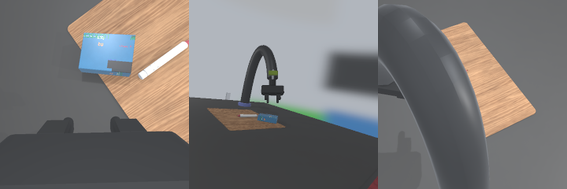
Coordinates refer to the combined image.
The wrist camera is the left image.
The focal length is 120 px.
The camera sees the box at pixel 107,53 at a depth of 20.9 cm.
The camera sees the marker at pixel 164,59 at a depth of 20.7 cm.
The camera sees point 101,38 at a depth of 21.3 cm.
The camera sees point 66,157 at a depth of 6.4 cm.
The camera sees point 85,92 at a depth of 23.5 cm.
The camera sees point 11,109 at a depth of 25.3 cm.
